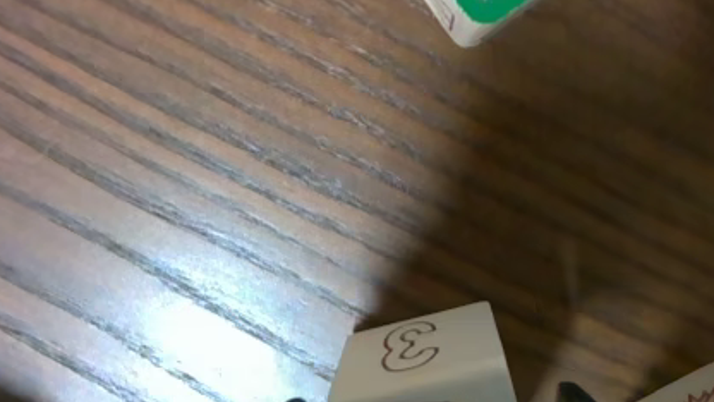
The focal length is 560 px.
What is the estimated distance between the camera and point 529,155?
10.8cm

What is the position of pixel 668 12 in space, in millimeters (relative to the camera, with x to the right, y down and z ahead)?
(59, -36, 101)

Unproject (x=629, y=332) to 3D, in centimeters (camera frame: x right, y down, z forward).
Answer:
(5.8, 2.8, 11.1)

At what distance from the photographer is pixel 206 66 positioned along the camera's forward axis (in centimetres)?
11.4

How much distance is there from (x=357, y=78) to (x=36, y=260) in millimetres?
79

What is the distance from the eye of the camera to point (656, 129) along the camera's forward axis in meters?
0.10

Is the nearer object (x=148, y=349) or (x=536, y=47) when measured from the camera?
(x=536, y=47)

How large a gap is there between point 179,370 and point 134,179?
0.04 meters

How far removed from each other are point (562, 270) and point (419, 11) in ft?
0.19

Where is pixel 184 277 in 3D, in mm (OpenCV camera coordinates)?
(-36, 16, 122)

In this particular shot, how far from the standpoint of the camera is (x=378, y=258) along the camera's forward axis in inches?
4.55

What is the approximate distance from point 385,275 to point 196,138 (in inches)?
1.85

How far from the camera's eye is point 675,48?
10.2 cm

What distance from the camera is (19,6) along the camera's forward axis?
117 millimetres

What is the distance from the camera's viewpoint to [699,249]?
106 mm

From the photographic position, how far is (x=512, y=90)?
10.7 cm

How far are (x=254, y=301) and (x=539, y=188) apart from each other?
6.4 cm

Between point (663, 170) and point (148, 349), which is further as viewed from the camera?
point (148, 349)

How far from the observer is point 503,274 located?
0.369ft
